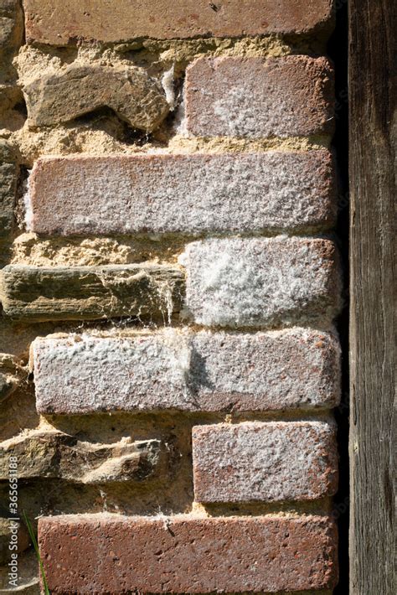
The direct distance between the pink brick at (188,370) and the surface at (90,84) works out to 22.3 cm.
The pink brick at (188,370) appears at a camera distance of 70.4 cm.
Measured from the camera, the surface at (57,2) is 72.7 cm away.
